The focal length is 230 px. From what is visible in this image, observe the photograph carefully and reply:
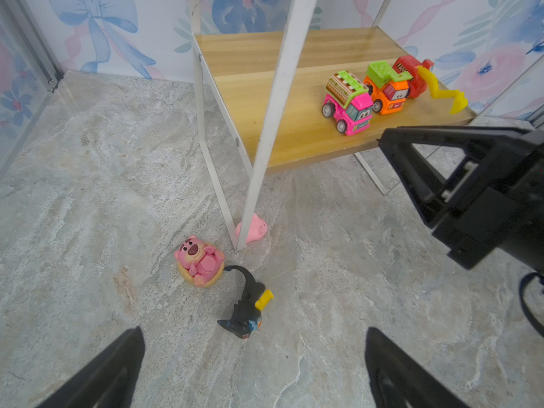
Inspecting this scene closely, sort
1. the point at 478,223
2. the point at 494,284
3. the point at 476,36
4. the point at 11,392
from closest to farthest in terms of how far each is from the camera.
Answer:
the point at 478,223 → the point at 11,392 → the point at 494,284 → the point at 476,36

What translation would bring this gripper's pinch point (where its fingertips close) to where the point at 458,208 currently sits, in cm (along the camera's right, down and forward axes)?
(13.3, -5.0, 7.2)

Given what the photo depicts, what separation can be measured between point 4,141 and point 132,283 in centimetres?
35.9

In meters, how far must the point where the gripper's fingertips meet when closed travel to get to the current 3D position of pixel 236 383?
0.203

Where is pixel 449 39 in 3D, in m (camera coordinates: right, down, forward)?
(0.362, -0.316, 0.513)

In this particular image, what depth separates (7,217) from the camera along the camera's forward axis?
27.2 centimetres

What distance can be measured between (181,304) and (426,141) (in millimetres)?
289

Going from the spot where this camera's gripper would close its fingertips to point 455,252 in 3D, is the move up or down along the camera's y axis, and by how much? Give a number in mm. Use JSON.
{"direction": "up", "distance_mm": 23}

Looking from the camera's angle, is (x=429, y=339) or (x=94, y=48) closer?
(x=429, y=339)

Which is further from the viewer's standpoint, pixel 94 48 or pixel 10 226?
pixel 94 48

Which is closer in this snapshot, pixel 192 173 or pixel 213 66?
pixel 213 66

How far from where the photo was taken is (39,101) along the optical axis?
426 mm

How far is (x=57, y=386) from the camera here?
20.8 centimetres

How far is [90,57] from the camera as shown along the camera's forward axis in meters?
0.440

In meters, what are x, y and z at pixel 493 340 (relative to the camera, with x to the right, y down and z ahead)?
(0.299, 0.174, 0.335)

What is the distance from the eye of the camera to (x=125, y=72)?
465 millimetres

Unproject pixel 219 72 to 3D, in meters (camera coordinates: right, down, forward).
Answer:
(-0.057, -0.132, 0.243)

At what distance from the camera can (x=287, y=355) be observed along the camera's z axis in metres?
0.269

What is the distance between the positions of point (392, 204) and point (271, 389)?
33.2 cm

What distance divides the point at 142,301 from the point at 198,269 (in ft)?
0.252

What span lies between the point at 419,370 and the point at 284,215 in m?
0.295

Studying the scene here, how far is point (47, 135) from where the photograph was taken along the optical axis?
344 millimetres

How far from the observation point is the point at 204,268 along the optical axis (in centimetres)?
26.5

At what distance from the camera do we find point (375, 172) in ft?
1.493

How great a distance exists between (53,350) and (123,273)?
0.307ft

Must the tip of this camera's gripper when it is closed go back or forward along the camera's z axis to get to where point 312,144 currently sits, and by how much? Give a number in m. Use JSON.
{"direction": "forward", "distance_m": 0.125}

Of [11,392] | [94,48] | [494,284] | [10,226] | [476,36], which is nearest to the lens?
[11,392]
